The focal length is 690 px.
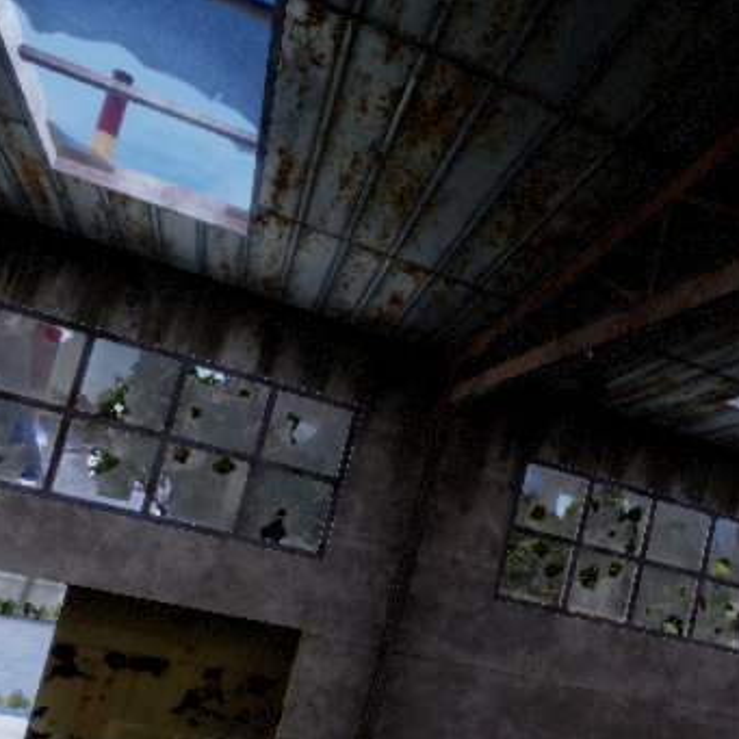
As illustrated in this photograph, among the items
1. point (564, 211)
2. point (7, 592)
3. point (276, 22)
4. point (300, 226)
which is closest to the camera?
point (276, 22)

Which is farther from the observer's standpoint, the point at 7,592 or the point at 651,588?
the point at 651,588

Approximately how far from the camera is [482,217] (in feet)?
20.7

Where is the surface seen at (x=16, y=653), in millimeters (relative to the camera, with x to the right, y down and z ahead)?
(-9202, 7579, 18291)

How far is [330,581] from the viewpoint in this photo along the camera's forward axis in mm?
8763

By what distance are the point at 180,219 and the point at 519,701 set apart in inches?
292

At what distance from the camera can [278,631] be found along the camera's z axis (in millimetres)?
8740

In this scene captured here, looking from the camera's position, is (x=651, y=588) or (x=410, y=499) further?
(x=651, y=588)

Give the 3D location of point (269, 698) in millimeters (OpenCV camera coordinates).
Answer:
(-1267, 4284, 8570)

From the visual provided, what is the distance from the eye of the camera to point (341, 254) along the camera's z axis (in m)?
7.65

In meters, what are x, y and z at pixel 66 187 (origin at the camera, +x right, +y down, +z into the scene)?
(-3.04, -1.77, 7.88)

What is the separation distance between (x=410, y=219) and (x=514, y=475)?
14.2 feet

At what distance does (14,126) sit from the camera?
702cm

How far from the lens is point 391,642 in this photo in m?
8.52

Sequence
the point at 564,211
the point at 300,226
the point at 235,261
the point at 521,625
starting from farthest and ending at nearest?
the point at 521,625 > the point at 235,261 > the point at 300,226 > the point at 564,211

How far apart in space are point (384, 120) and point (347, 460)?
4765 mm

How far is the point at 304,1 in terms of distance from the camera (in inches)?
185

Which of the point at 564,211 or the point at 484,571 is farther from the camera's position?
the point at 484,571

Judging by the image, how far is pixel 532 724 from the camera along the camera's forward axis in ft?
29.3

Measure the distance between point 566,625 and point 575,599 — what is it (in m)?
27.1

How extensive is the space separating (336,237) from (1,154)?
3332 mm

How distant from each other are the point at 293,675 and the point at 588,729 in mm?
4345

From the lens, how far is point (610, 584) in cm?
3078
